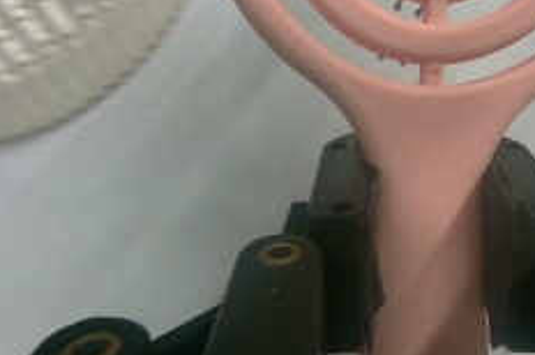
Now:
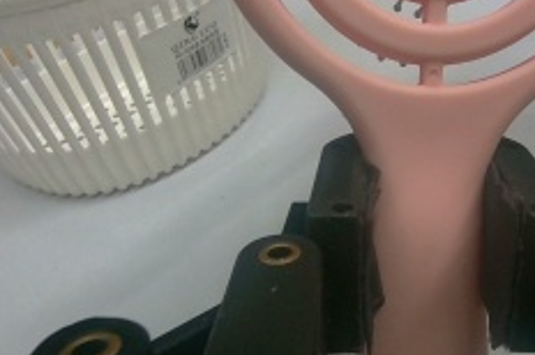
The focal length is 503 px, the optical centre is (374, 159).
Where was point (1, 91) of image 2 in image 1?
out of view
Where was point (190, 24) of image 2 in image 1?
out of view
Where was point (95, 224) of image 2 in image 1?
[29, 177]
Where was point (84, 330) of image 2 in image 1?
on the gripper
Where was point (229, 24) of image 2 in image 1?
out of view
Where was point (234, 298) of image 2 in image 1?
on the gripper
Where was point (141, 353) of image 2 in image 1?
on the gripper
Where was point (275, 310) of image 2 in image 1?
on the gripper
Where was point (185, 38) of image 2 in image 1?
out of view
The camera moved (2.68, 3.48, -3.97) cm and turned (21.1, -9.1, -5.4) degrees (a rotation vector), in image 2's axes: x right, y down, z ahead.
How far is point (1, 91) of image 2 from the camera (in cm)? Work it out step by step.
In image 1: out of view, so can't triangulate
Depth ≈ 19.4 cm
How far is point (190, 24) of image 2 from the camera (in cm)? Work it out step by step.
In image 1: out of view, so can't triangulate
Depth ≈ 21.6 cm
